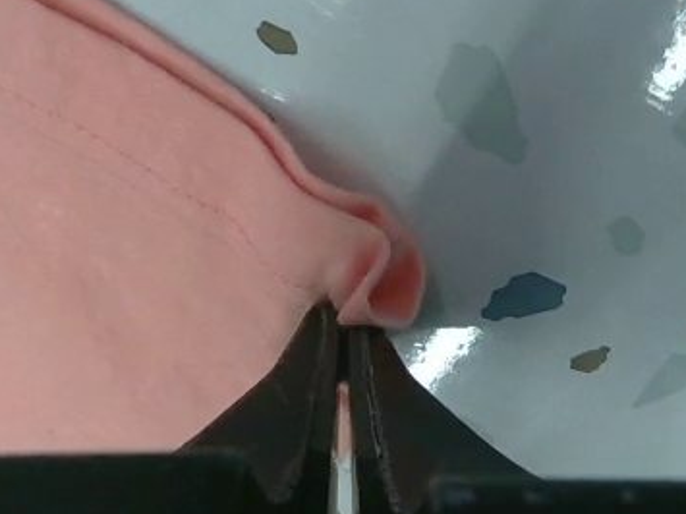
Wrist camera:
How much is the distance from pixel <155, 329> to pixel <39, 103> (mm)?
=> About 52 mm.
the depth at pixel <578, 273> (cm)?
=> Close to 13 cm.
